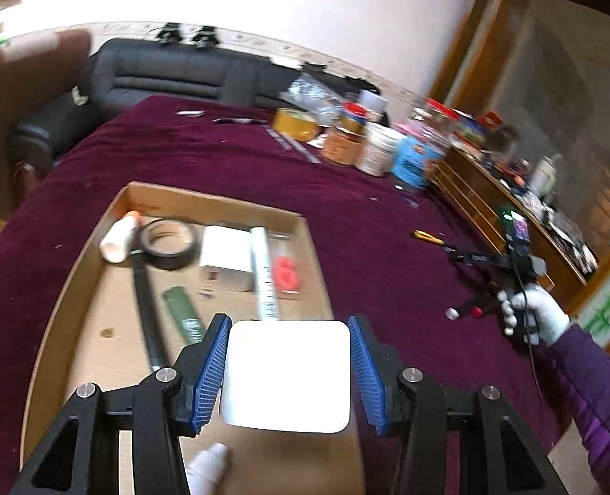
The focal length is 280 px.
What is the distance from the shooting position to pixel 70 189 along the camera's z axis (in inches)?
9.93

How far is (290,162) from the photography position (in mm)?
511

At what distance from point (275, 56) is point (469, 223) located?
1485 mm

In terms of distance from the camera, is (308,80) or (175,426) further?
(308,80)

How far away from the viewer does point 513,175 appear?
39.90 inches

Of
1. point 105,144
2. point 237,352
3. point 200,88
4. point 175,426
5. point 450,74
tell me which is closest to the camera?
point 175,426

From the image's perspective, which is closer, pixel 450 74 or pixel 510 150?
pixel 510 150

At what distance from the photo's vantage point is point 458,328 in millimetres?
332

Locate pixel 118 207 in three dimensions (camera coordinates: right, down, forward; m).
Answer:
(-0.187, -0.041, 0.237)

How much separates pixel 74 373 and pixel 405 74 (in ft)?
7.17

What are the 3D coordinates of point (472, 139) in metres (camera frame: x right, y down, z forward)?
(0.903, -0.575, 1.230)

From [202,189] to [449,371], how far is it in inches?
15.14

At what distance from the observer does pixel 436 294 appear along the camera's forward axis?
0.37m

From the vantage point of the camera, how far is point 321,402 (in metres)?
0.09

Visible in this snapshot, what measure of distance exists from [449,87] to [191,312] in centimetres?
193.4

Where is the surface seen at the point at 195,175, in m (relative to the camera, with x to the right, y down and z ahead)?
(-0.155, -0.103, 0.370)

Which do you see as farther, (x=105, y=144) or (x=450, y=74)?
(x=450, y=74)

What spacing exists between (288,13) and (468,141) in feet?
4.13

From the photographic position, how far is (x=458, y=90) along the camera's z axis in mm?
1295

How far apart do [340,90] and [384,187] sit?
1.22 metres

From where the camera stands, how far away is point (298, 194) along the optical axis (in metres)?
0.43

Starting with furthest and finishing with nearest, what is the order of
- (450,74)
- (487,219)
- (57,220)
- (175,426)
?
(450,74)
(487,219)
(57,220)
(175,426)

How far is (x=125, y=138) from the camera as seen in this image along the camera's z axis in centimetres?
37.7
